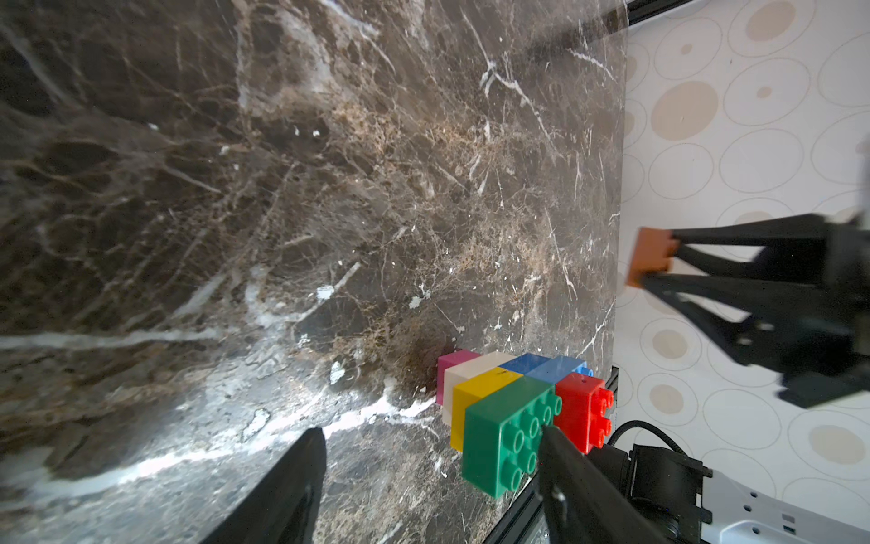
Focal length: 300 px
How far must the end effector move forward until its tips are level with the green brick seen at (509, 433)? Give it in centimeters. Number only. 2.7
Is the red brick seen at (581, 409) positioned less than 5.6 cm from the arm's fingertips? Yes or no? no
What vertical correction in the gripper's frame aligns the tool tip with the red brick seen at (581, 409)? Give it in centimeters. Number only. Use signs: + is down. +5.3
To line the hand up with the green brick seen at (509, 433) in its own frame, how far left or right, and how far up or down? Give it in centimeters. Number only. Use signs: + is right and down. (+3.4, +3.2)
